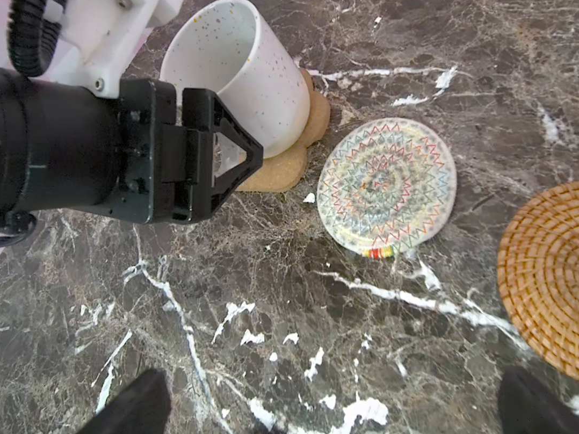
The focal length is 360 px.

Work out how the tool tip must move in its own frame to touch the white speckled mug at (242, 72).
54mm to the left; 40mm up; 181mm forward
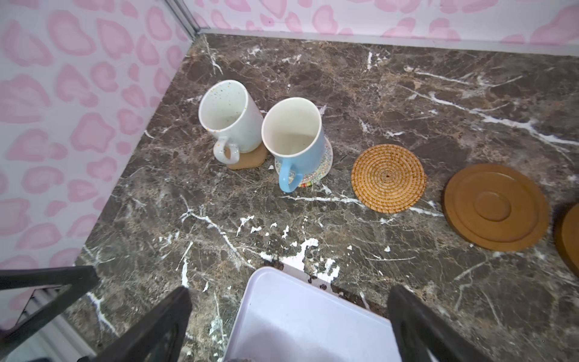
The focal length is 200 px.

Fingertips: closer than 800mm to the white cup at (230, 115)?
yes
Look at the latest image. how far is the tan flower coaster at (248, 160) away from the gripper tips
324mm
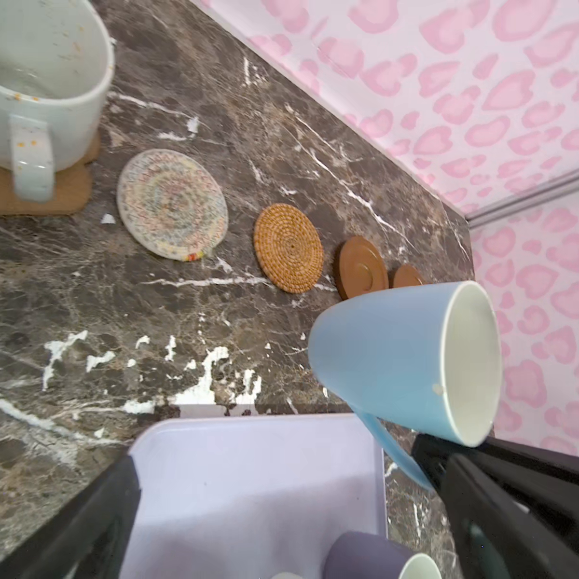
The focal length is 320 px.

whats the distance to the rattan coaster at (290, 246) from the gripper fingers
319mm
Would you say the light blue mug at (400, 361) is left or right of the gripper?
right
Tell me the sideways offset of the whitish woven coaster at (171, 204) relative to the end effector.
107mm to the left
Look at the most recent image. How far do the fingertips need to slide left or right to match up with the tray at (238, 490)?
43mm to the left
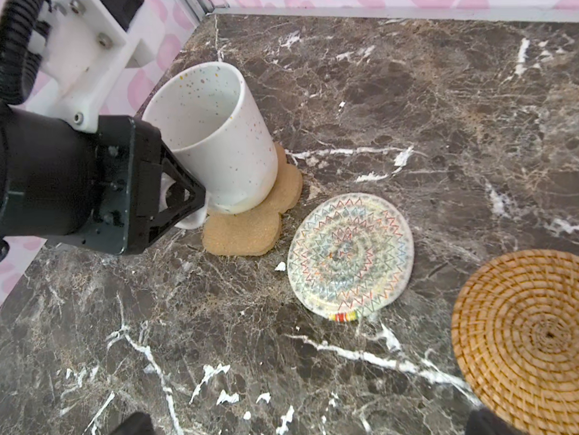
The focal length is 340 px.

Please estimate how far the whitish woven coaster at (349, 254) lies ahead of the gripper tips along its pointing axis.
179mm
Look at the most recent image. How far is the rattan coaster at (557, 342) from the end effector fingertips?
186mm
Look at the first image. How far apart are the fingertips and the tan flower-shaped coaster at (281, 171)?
232mm
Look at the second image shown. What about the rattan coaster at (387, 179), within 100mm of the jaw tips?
no
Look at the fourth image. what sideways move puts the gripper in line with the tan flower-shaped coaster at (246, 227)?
56mm to the left
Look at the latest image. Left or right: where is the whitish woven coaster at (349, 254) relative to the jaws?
right
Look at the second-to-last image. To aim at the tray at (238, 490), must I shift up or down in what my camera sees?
down
